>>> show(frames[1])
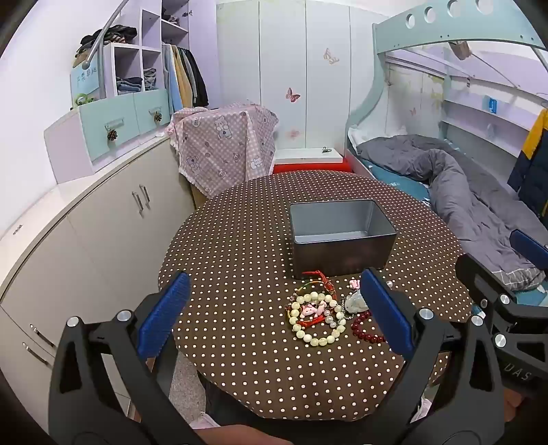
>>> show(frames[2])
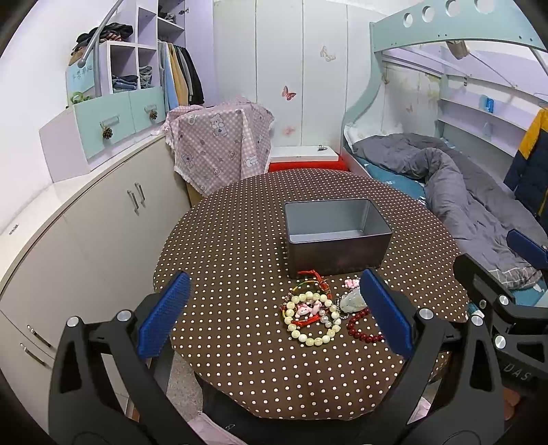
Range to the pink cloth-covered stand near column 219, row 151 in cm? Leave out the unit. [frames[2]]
114.1
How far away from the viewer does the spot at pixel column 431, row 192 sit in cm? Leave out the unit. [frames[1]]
93.3
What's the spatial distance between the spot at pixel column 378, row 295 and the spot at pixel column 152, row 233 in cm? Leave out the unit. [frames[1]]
101.8
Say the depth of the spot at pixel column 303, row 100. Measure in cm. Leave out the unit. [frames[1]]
162.2
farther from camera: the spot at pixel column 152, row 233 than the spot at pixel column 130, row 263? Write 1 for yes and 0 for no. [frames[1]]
1
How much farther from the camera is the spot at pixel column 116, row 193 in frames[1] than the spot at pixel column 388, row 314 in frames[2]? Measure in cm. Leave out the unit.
56.9
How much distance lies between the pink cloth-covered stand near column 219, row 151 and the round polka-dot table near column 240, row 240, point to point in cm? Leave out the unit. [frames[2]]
91.6
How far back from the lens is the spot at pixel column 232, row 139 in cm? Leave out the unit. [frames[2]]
110.6
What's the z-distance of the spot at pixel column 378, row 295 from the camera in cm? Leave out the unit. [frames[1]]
8.4
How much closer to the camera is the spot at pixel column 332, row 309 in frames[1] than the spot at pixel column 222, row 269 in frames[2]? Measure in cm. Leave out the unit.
6.7
